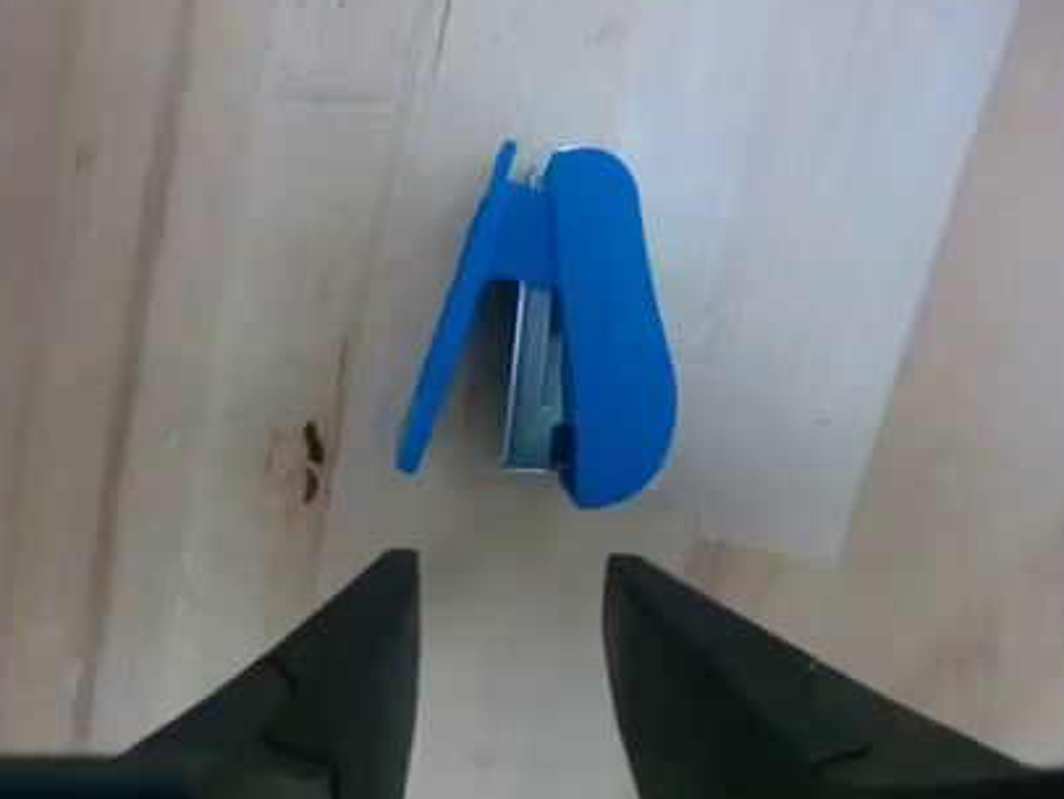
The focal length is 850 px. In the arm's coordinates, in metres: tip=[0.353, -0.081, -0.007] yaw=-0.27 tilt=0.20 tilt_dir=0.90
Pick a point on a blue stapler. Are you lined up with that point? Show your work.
Blue stapler: pixel (556, 244)
Where the gripper would land: (511, 574)
Error right in the picture ≈ 0.002 m
Error up in the picture ≈ 0.042 m
Picture right, in the arm's axes = (cos(yaw), sin(yaw)) = (cos(-0.27), sin(-0.27)) = (0.964, -0.267)
Picture up, in the arm's axes = (-sin(yaw), cos(yaw)) = (0.267, 0.964)
Move = error right * picture right + error up * picture up = 0.002 * (0.964, -0.267) + 0.042 * (0.267, 0.964) = (0.013, 0.040) m
Target = tip + move = (0.353, -0.081) + (0.013, 0.040) = (0.366, -0.041) m
Length of the move = sqrt(0.013^2 + 0.040^2) = 0.042 m
Lined up (within 0.02 m)? 0.042 >= 0.02, so no
